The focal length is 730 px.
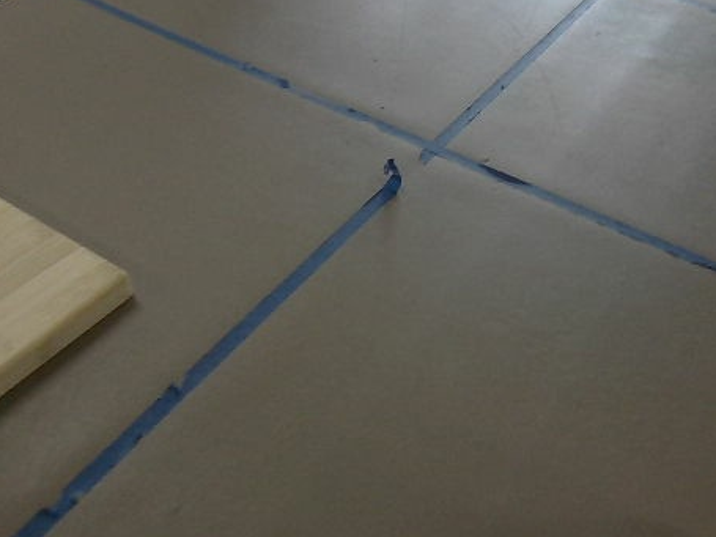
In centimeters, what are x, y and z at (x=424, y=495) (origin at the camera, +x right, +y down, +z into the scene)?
(3.1, 10.5, 33.5)

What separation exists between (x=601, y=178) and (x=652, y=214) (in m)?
0.047

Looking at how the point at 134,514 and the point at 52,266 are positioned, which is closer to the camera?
the point at 134,514

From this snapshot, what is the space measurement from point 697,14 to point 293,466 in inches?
25.28

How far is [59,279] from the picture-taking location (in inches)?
15.75

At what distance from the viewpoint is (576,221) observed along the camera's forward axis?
483 millimetres

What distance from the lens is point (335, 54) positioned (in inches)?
24.45

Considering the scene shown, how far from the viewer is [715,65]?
2.149ft

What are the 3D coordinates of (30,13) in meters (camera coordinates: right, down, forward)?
(-0.277, -0.216, 0.643)

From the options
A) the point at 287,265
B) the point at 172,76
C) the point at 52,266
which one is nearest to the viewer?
the point at 52,266

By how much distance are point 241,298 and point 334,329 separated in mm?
57

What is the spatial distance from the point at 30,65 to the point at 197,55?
0.411 ft

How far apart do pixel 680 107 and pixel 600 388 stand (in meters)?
0.320

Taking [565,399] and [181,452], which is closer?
[181,452]

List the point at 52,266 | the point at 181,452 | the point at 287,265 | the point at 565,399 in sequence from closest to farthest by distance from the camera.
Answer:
the point at 181,452 < the point at 565,399 < the point at 52,266 < the point at 287,265

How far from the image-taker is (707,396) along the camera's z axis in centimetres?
38.4

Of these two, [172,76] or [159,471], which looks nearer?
[159,471]

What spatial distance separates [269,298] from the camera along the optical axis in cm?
41.8

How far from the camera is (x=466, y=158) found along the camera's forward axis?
527 millimetres

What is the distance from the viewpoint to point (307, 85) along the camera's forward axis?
58.4 cm

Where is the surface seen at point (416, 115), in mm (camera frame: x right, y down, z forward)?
(45, -117, 564)

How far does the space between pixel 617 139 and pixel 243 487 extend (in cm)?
39.0

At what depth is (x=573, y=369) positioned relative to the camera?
1.288 feet
